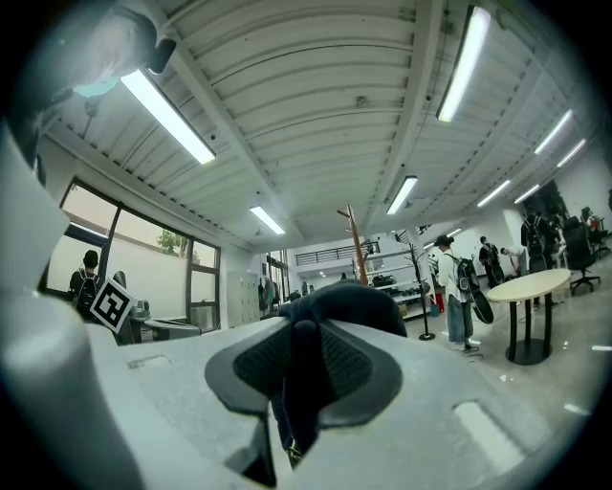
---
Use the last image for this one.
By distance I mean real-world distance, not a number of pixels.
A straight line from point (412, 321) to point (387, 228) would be 2.81 meters long.
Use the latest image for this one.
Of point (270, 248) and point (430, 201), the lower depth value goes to point (430, 201).
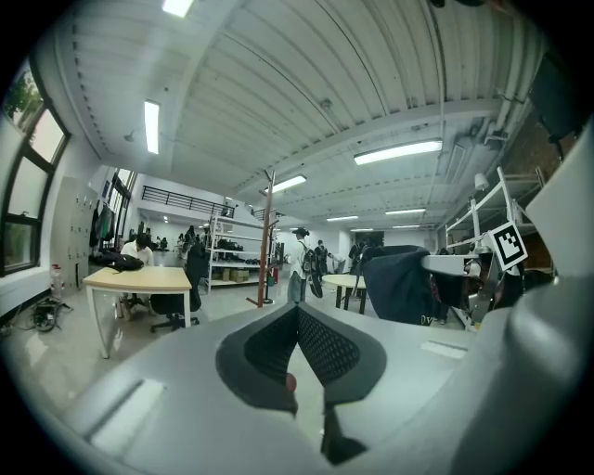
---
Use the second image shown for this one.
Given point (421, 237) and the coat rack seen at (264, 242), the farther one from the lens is point (421, 237).
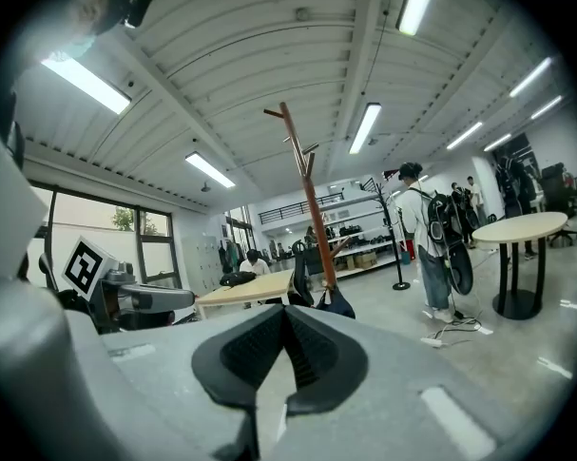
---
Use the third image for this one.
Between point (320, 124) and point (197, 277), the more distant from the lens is point (197, 277).
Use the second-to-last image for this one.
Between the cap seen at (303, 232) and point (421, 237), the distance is 5.94 meters.
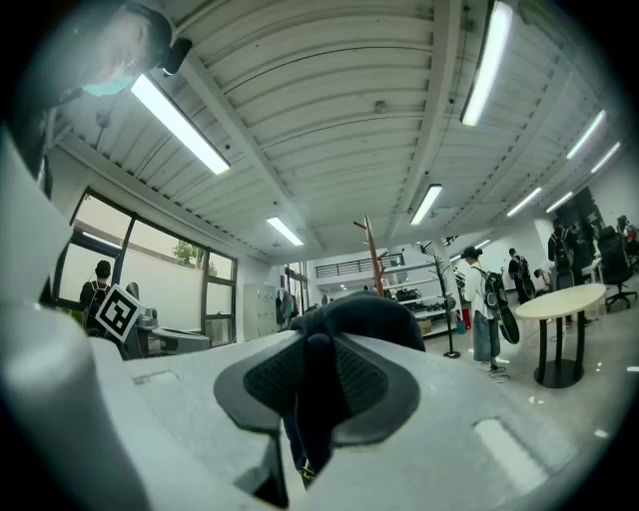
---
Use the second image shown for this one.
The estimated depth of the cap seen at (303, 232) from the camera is 2.43 meters.
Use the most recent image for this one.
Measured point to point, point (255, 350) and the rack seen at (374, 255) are 0.86 meters apart.
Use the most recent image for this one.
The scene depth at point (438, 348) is 2.22 meters.
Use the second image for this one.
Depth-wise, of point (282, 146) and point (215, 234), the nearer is point (282, 146).
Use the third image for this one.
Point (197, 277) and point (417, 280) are 4.37 meters apart.
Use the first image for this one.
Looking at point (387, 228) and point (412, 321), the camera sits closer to point (412, 321).
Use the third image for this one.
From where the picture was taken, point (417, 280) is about 1.87 meters away.
